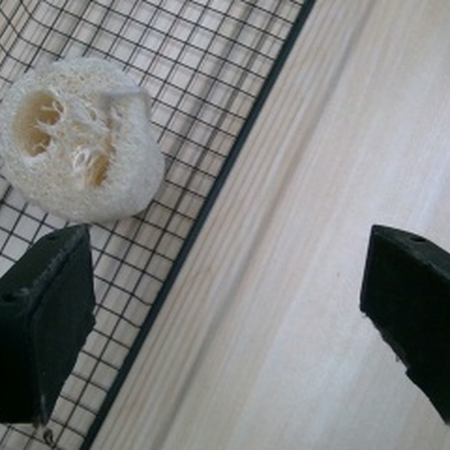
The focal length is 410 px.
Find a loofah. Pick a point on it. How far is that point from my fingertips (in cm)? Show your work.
Where the fingertips would meet: at (227, 252), depth ~ 11.4 cm
Loofah: at (77, 141), depth ~ 15.1 cm
Ahead = object depth - fingertip depth = 15.1 - 11.4 = 3.7 cm
Right of the fingertips ~ -5.2 cm
Down from the fingertips ~ -3.9 cm
Distance = sqrt(ahead**2 + right**2 + down**2) = sqrt(3.7**2 + (-5.2)**2 + (-3.9)**2) = 7.5 cm
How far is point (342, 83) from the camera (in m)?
0.236
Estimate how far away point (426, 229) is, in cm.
22.7
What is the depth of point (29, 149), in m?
0.155
